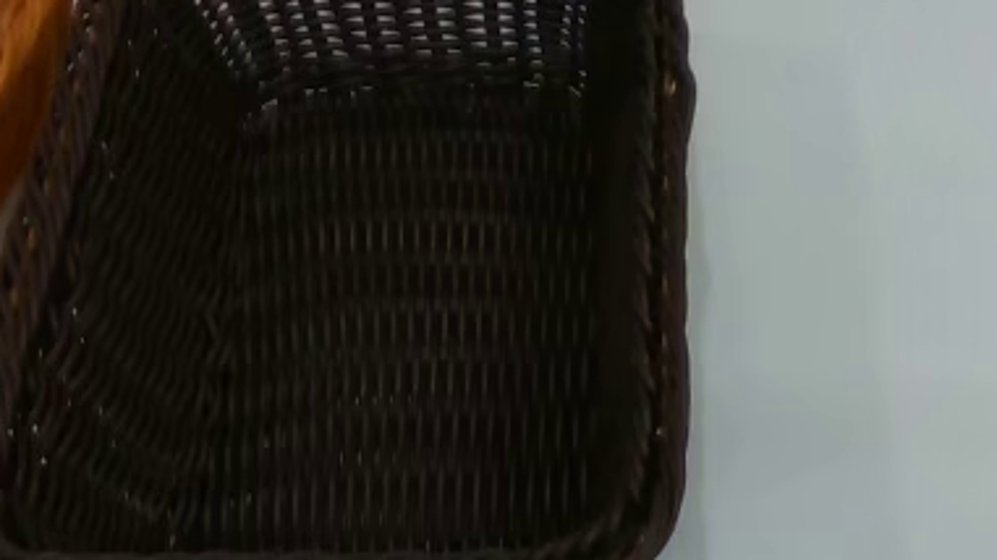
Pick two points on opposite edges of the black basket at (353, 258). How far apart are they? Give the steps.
Physical span ≈ 20.3 cm
Endpoints: (8, 237), (685, 279)
Span in pixels = √((685 − 8)² + (279 − 237)²) = 678 px
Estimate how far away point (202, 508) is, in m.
0.518
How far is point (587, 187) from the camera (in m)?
0.601
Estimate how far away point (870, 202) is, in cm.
60.0
